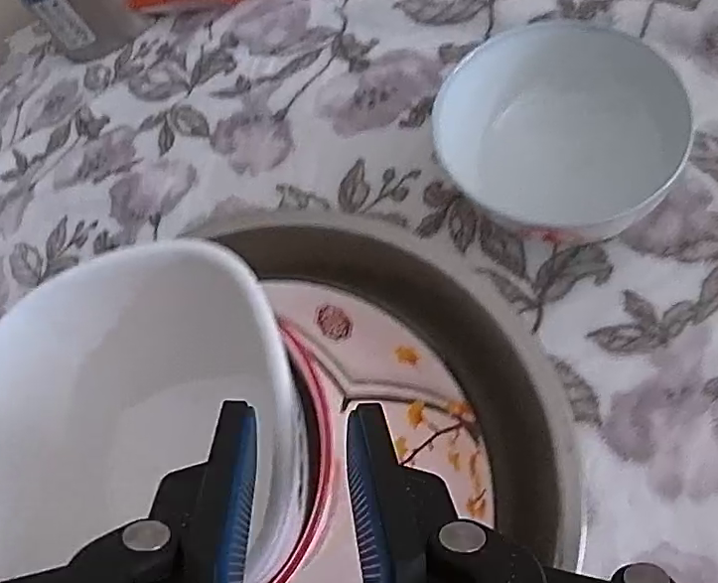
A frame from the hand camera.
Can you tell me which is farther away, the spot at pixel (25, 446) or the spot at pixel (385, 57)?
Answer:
The spot at pixel (385, 57) is the farther one.
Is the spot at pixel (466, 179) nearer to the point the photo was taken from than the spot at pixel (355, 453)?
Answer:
no
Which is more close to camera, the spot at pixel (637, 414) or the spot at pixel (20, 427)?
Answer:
The spot at pixel (20, 427) is closer.
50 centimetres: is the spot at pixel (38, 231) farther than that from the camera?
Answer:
no
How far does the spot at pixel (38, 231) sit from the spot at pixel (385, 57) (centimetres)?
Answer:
The distance is about 26.8 centimetres.
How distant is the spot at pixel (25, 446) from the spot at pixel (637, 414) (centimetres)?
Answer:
Close to 22.3 centimetres.
